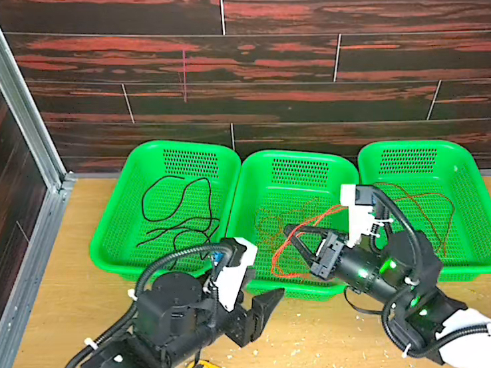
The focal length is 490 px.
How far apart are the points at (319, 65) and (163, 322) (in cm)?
66.8
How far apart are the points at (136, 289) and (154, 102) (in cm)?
63.1
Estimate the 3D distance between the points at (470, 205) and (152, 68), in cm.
74.9
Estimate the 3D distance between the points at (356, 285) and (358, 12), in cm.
53.3
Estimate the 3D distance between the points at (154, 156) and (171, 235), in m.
0.20
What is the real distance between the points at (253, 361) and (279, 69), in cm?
59.1
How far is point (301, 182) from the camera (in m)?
1.18
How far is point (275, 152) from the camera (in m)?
1.13
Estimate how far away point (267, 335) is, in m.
0.96
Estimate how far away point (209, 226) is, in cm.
111.7
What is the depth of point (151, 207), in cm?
115.7
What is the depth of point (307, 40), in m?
0.95
